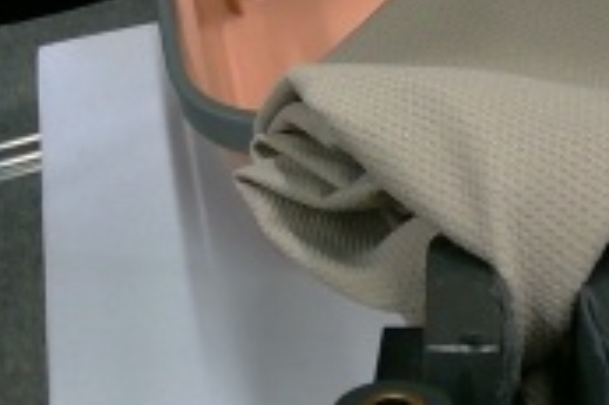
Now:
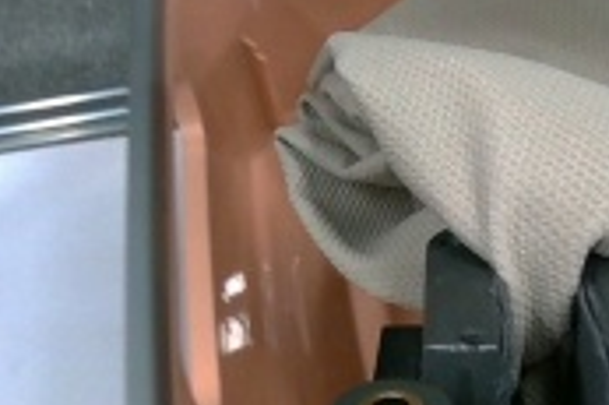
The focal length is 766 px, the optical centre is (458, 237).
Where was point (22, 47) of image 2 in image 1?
[18, 92]
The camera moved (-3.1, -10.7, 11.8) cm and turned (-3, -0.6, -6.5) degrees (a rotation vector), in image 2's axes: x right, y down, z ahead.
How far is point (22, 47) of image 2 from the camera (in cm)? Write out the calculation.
In image 1: (18, 92)
Lens distortion: small
Without the rotation = (18, 92) rotated by (3, 0.6, 6.5) degrees = (45, 2)
Parallax in y = 2 - 47 = -45 px
Pixels from centre = 2 - 237 = -235 px
Depth = (focal length * move down - pixels from centre * move ahead) / parallax = (766 * (-10.7) - (-235) * 11.8) / (-45) = (-8196.2 - (-2773)) / (-45) = -5423.2 / (-45) = 120.5 cm
